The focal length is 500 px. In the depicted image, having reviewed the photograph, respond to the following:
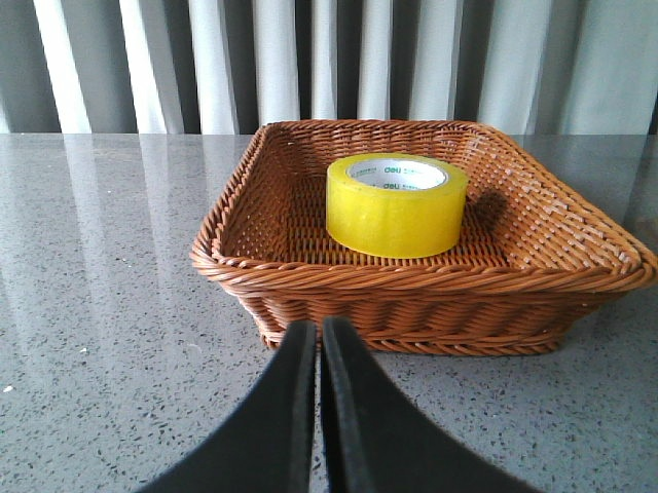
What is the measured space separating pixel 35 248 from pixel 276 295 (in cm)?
27.6

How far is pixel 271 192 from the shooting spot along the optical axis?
17.13 inches

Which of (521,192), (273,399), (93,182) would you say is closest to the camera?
(273,399)

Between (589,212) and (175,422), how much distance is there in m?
0.27

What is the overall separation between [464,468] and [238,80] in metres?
0.74

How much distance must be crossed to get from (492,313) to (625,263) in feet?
0.24

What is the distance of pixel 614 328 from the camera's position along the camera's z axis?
32.2cm

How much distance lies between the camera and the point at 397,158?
0.44m

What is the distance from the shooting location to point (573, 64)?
0.76 meters

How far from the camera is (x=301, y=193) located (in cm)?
50.7

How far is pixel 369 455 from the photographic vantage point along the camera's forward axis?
64 mm

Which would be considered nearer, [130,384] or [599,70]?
[130,384]

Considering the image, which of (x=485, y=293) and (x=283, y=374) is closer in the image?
(x=283, y=374)

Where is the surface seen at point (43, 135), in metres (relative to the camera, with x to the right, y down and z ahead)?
(-0.421, -0.131, 0.749)

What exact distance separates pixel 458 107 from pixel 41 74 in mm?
629

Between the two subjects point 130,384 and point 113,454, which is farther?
point 130,384

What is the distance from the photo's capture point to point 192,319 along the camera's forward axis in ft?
1.08

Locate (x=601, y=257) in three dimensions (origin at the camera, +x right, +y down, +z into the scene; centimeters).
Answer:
(15.6, 1.9, 29.1)

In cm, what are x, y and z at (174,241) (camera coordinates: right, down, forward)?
(-13.2, 1.5, 43.1)

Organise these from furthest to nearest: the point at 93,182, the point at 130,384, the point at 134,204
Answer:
the point at 93,182, the point at 134,204, the point at 130,384

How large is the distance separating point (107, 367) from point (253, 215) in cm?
13.5

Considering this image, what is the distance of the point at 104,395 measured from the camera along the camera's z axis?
268mm

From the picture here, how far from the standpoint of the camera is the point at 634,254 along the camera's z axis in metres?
0.27
